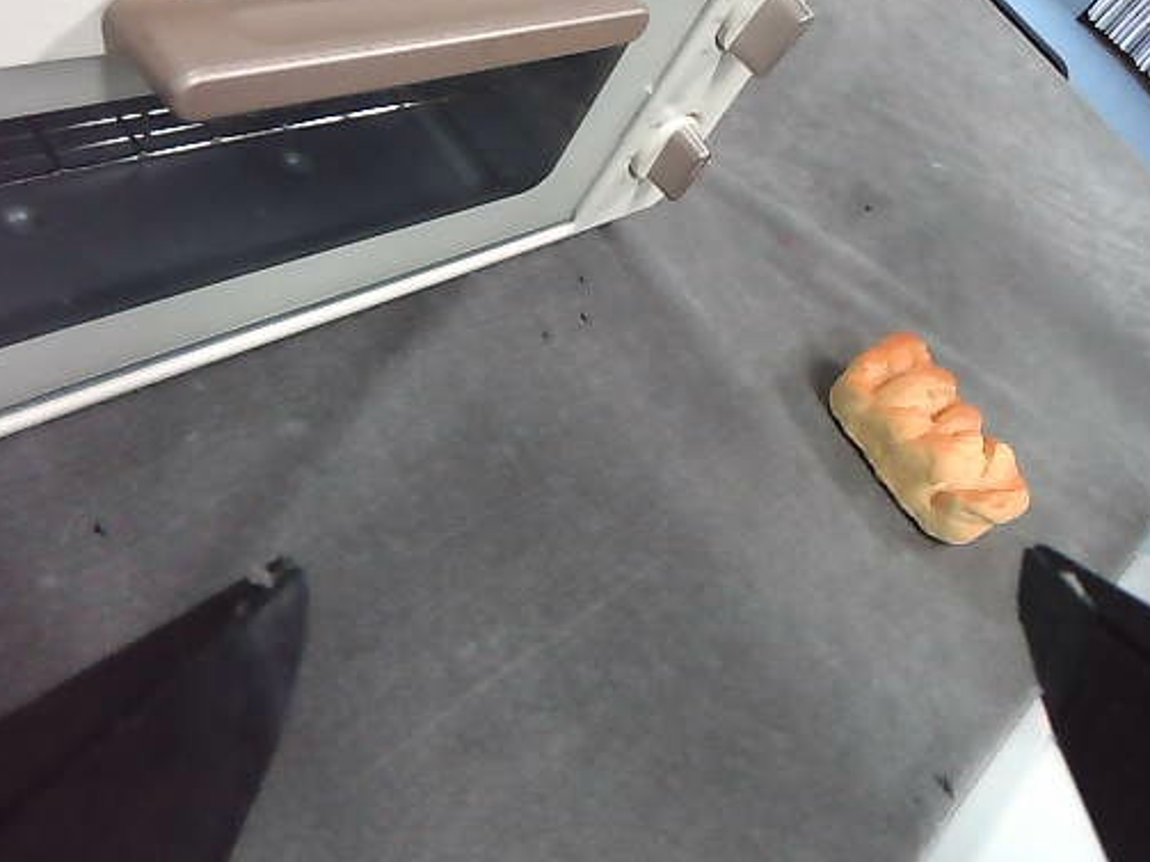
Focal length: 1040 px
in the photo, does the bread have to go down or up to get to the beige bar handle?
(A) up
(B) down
A
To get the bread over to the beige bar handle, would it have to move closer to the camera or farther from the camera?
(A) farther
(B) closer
B
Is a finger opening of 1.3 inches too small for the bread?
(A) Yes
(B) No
A
